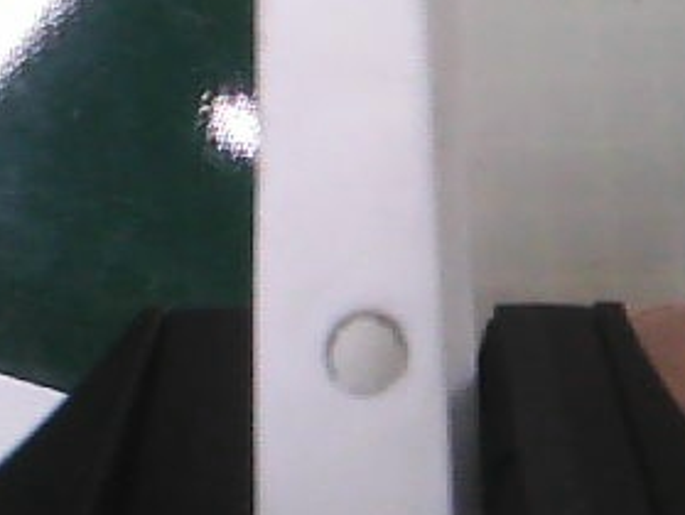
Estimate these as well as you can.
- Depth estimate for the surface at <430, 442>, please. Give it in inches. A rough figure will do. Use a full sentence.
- Along the camera's viewing axis, the surface at <430, 442> is 3 inches out.
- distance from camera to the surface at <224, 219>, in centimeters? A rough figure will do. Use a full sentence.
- The surface at <224, 219> appears at a camera distance of 40 centimeters.
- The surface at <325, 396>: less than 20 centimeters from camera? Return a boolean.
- true
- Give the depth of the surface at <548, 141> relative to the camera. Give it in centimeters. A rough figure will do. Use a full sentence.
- Looking through the camera, the surface at <548, 141> is about 33 centimeters away.
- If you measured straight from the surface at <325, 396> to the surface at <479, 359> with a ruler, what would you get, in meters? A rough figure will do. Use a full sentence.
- The direct distance between the surface at <325, 396> and the surface at <479, 359> works out to 0.02 meters.
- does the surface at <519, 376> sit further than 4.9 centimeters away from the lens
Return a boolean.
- true
